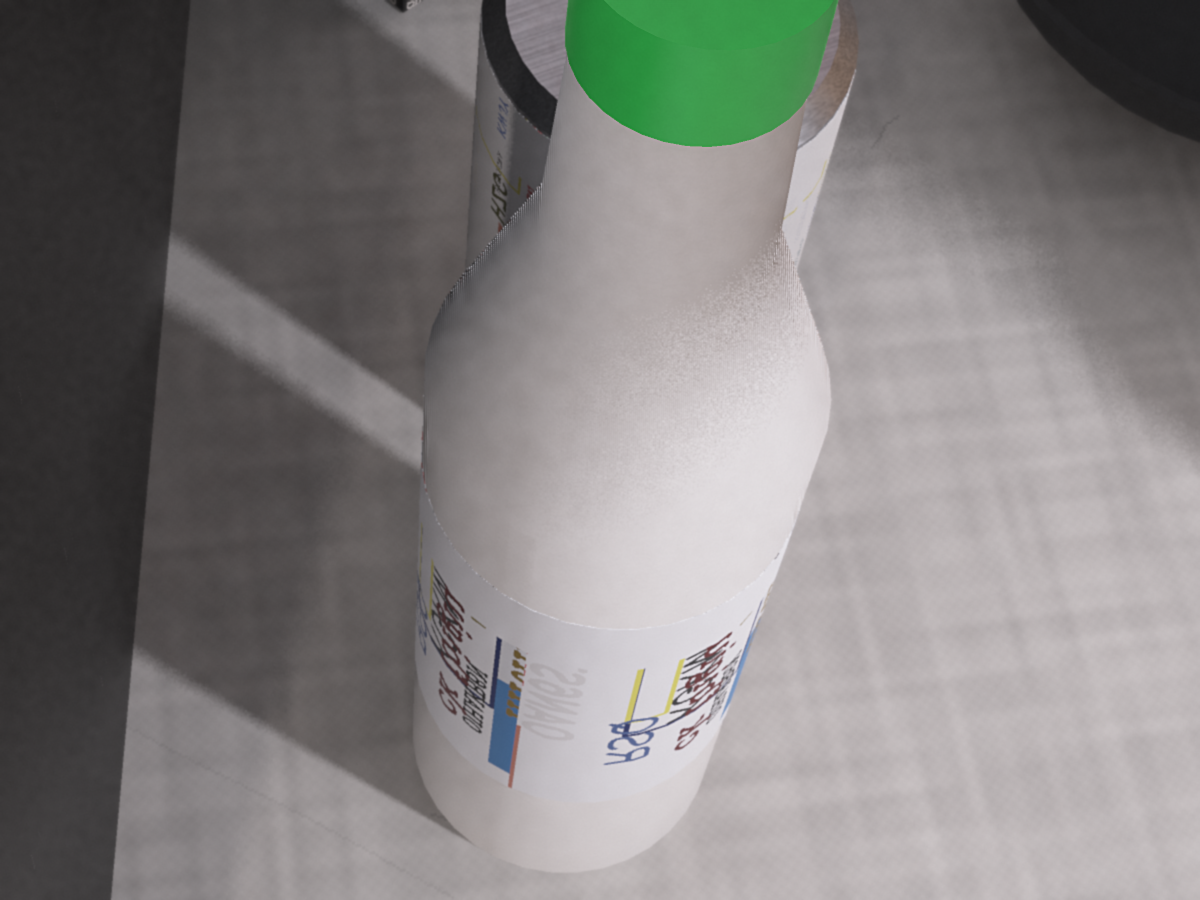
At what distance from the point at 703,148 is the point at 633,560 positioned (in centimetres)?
7.6

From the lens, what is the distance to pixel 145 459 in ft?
1.486

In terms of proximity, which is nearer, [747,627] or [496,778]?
[747,627]

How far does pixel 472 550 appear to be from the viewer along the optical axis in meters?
0.324

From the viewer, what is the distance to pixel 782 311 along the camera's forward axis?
0.957 ft

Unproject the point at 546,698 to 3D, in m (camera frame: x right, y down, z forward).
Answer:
(-0.009, 0.040, 0.352)

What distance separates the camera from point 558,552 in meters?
0.308

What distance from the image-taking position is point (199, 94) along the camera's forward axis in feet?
1.672

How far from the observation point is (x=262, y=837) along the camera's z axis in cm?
42.5

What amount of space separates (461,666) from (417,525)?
0.332ft

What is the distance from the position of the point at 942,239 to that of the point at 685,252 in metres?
0.253

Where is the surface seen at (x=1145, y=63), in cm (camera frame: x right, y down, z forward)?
(13.3, -9.4, 53.4)

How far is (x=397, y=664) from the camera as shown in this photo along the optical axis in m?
0.445

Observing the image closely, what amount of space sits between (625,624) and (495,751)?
66 millimetres

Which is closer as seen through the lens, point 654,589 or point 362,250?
point 654,589

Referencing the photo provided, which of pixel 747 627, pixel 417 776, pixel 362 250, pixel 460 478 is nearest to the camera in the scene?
pixel 460 478

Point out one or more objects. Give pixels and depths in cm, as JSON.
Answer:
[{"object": "bottle", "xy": [618, 436], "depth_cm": 29.1}]

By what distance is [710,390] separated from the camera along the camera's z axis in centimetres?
28.8
